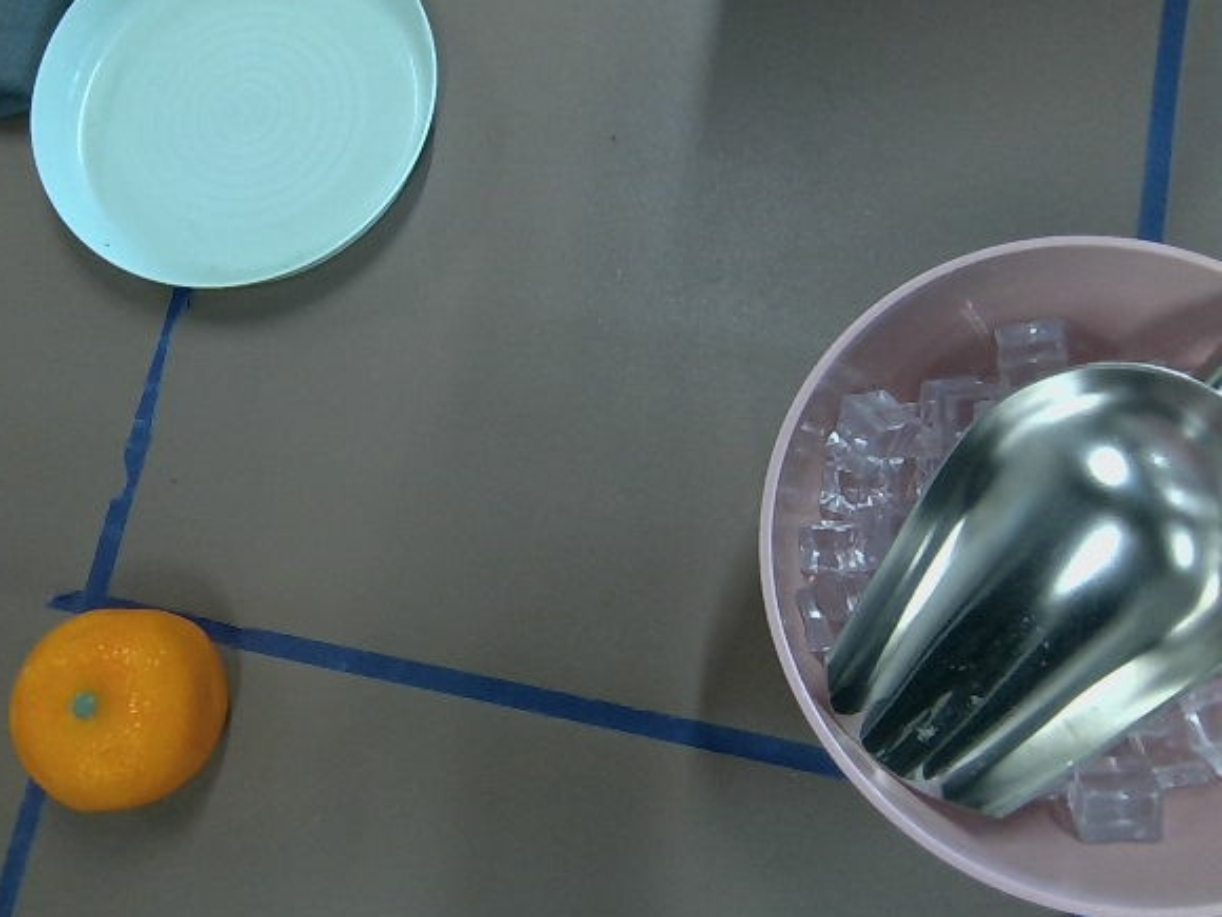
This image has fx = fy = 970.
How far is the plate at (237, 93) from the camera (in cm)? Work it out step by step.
Physical size ~ 18.3 cm
Edge pixels: (32, 116), (430, 116)
Size in the image = 430 - 32 = 398 px
Distance = focal length * physical size / size in the image = 970 * 18.3 / 398 = 44.6 cm
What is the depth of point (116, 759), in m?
0.344
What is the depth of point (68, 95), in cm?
45.1
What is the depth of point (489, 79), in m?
0.443
